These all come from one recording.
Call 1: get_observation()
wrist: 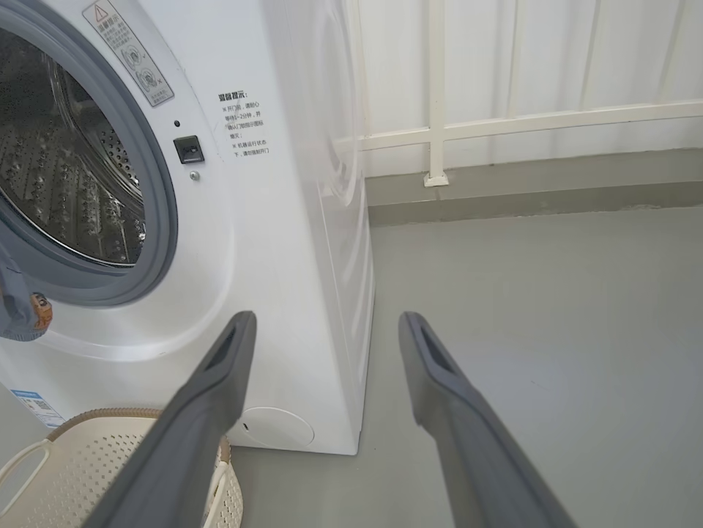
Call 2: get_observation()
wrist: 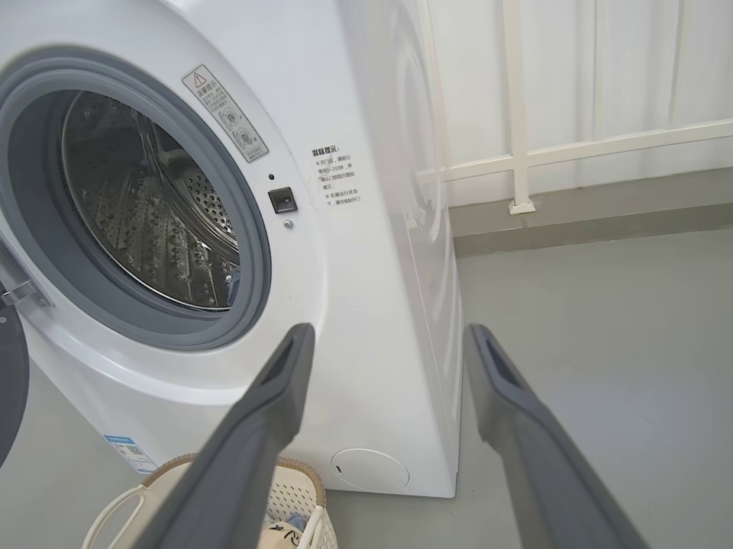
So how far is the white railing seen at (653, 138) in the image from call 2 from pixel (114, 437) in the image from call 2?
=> 51.5 inches.
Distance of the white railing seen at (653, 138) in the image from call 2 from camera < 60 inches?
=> Yep.
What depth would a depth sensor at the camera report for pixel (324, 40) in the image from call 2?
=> 9.4 inches.
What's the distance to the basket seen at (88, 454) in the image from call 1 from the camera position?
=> 18.5 inches.
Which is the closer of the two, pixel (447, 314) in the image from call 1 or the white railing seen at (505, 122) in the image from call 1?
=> Pixel (447, 314) in the image from call 1.
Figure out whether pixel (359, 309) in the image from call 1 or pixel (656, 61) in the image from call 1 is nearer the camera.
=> Pixel (359, 309) in the image from call 1.
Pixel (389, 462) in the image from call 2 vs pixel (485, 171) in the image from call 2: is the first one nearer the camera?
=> Yep.
